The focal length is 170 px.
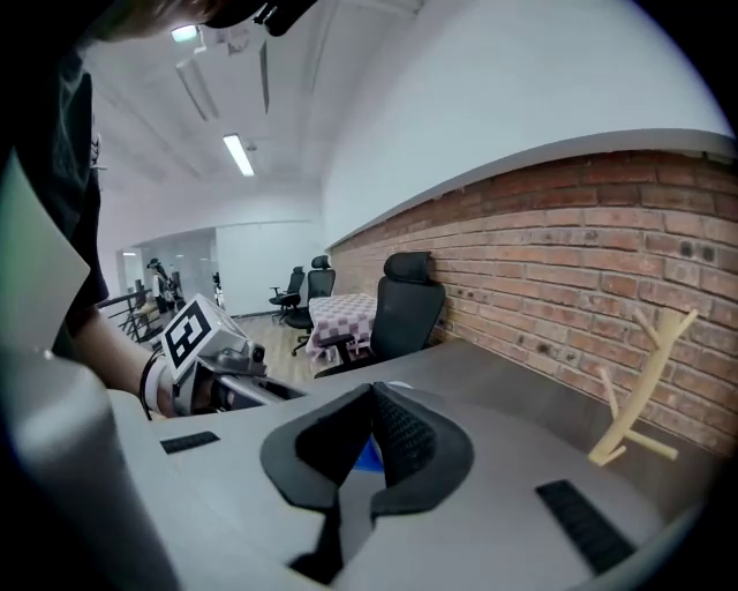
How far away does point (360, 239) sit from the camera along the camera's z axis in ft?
6.38

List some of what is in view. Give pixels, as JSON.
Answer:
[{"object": "cup", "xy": [367, 456]}]

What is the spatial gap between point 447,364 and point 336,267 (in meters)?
3.05

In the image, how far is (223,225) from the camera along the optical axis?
2.91 m

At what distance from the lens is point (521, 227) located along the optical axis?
469 mm

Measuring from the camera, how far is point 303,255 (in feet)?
12.13

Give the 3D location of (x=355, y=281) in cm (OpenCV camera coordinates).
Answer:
(-22.3, -21.7, 225.2)

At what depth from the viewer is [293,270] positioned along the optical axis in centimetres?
364.1

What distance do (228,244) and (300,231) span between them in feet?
5.28

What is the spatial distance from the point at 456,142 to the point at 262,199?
4.08 meters

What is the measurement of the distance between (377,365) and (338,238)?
6.938 ft

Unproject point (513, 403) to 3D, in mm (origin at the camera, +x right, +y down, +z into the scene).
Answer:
(381, 286, 352)

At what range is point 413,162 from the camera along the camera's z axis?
0.74m

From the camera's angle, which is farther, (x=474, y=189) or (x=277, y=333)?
(x=277, y=333)

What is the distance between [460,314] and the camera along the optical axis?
30.48 inches

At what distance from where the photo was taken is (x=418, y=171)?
725 millimetres

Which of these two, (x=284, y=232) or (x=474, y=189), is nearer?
(x=474, y=189)

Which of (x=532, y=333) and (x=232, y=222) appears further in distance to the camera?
(x=232, y=222)
